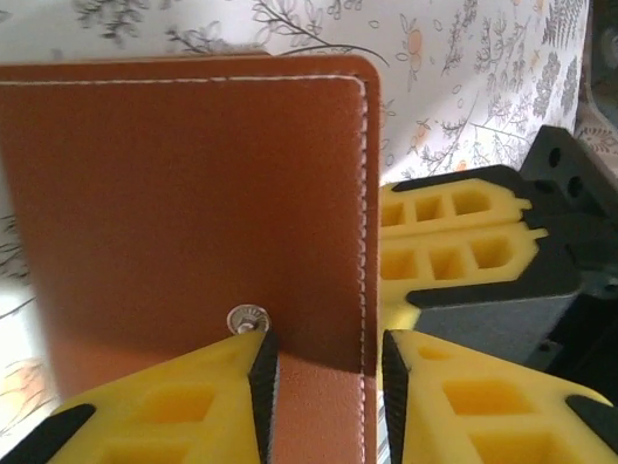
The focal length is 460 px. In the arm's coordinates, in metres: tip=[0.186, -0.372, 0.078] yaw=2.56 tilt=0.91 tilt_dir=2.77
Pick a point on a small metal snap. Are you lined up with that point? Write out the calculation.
Small metal snap: pixel (245, 318)
Going straight down, the gripper lands at: (329, 350)
Gap right in the picture ≈ -0.009 m
Gap up in the picture ≈ 0.006 m
Picture right, in the arm's axes = (cos(yaw), sin(yaw)) = (cos(2.56), sin(2.56)) = (-0.836, 0.549)
Picture up, in the arm's axes = (-sin(yaw), cos(yaw)) = (-0.549, -0.836)
Move = gap right × picture right + gap up × picture up = -0.009 × (-0.836, 0.549) + 0.006 × (-0.549, -0.836) = (0.004, -0.010) m
Target = tip + move = (0.186, -0.372) + (0.004, -0.010) = (0.190, -0.382) m
Length of the move = √(0.004² + (-0.010)²) = 0.011 m
Lined up (within 0.02 m)? 0.011 < 0.02, so yes
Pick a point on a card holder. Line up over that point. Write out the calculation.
Card holder: pixel (185, 189)
Going straight down, the gripper lands at: (329, 350)
Gap right in the picture ≈ -0.014 m
Gap up in the picture ≈ 0.034 m
Picture right, in the arm's axes = (cos(yaw), sin(yaw)) = (cos(2.56), sin(2.56)) = (-0.836, 0.549)
Picture up, in the arm's axes = (-sin(yaw), cos(yaw)) = (-0.549, -0.836)
Move = gap right × picture right + gap up × picture up = -0.014 × (-0.836, 0.549) + 0.034 × (-0.549, -0.836) = (-0.007, -0.036) m
Target = tip + move = (0.186, -0.372) + (-0.007, -0.036) = (0.179, -0.408) m
Length of the move = √((-0.007)² + (-0.036)²) = 0.037 m
Lined up before the move (within 0.02 m)? 0.037 ≥ 0.02, so no
